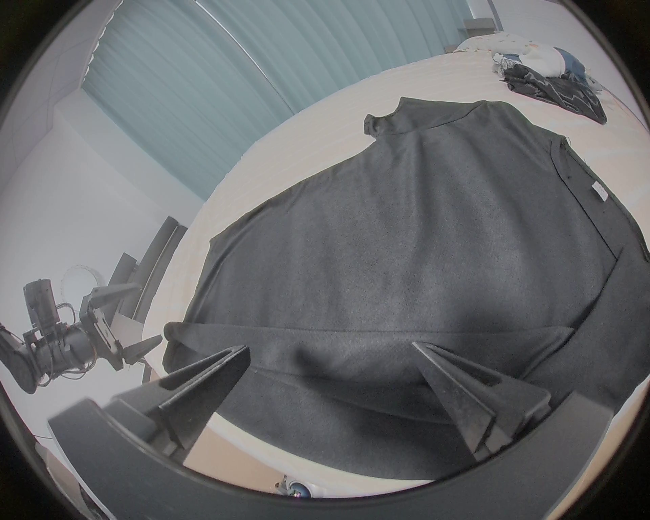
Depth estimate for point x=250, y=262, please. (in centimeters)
~22.9 centimeters
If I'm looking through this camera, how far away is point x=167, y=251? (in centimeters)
~159.4 centimeters
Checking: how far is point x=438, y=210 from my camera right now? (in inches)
~5.1 inches
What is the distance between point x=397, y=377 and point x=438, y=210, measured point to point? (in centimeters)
~12.8 centimeters
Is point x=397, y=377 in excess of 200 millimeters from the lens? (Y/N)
N
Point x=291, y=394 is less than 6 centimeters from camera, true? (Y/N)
N
